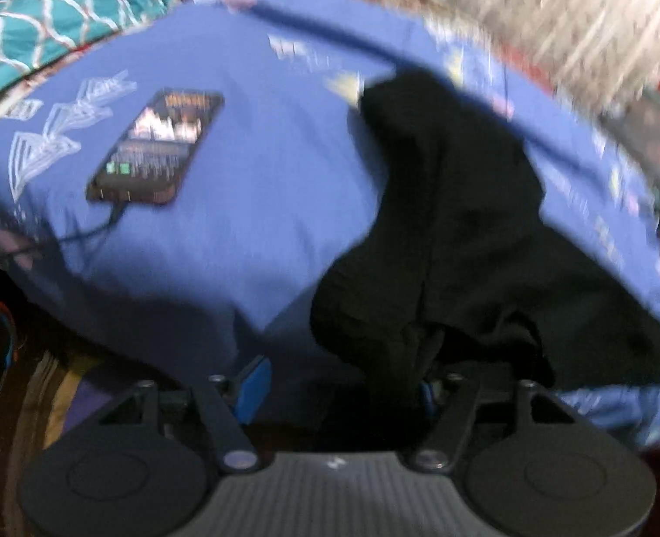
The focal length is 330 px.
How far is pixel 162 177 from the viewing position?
21.1cm

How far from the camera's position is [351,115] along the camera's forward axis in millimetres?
351

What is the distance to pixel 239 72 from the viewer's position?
13.51 inches

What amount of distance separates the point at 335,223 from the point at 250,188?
7.0 cm

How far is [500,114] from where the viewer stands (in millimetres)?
566

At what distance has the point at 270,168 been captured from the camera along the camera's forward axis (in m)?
0.255

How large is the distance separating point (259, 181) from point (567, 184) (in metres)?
0.692

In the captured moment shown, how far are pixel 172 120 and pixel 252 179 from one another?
10.7 centimetres

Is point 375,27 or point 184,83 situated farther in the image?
point 375,27

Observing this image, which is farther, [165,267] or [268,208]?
[268,208]

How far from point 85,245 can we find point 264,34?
1.626 ft

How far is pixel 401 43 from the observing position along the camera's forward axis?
53.7cm

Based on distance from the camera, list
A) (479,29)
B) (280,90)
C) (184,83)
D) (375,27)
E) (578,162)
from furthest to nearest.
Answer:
1. (479,29)
2. (578,162)
3. (375,27)
4. (280,90)
5. (184,83)

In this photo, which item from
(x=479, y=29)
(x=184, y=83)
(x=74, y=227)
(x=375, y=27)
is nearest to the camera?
(x=74, y=227)

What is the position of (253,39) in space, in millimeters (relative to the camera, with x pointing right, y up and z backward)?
(-128, 380, -431)

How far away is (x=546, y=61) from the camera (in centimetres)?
101.3

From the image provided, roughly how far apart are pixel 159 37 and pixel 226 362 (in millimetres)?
497

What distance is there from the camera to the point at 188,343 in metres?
0.212

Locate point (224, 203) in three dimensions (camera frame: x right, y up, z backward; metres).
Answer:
(-0.075, 0.046, -0.220)

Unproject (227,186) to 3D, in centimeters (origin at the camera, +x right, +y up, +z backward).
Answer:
(-7.6, 6.1, -23.0)

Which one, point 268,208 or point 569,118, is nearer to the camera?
point 268,208

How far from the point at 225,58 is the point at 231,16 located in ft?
0.845

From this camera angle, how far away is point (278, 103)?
321mm
